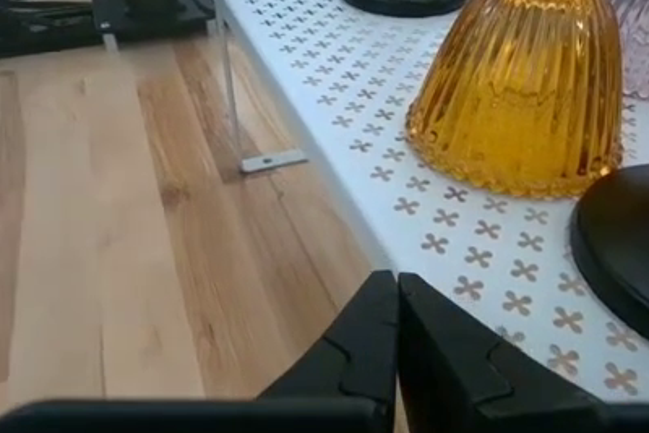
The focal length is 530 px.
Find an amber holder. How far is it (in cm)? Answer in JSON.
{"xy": [532, 72], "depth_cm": 14.3}
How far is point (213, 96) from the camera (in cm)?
47.6
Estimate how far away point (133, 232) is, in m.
0.335
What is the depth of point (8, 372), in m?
0.257
